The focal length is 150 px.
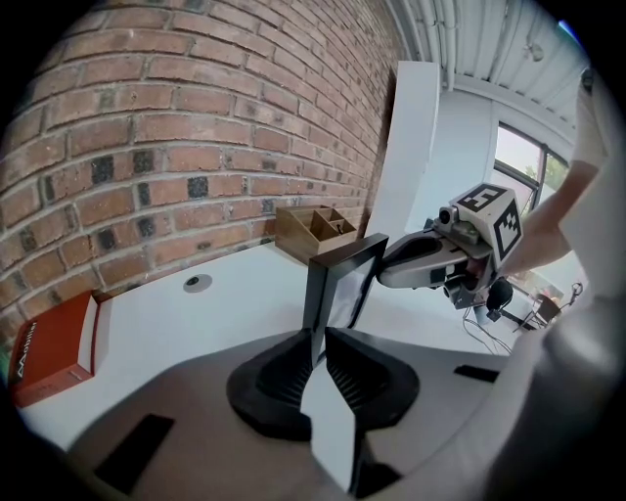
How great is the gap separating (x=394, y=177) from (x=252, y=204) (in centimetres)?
82.6

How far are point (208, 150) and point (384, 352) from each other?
38.3 cm

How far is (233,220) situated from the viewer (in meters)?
0.33

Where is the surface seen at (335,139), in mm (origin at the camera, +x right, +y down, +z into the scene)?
(81, -437, 484)

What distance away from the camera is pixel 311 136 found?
1.296ft

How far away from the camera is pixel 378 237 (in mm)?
148

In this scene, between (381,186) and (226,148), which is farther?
(381,186)

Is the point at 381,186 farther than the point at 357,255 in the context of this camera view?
Yes

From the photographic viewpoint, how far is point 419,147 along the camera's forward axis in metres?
0.63

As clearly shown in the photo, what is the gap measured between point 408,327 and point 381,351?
0.23 metres

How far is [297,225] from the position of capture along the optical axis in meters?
0.34

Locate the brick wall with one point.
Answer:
(197, 118)

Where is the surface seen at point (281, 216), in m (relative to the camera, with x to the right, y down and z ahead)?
(-0.088, -0.095, 0.377)

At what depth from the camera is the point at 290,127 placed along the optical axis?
0.33 metres

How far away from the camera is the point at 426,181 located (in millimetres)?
1452

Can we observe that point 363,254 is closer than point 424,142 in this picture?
Yes

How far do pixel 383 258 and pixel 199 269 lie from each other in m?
0.36

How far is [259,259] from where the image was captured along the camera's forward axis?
1.156ft
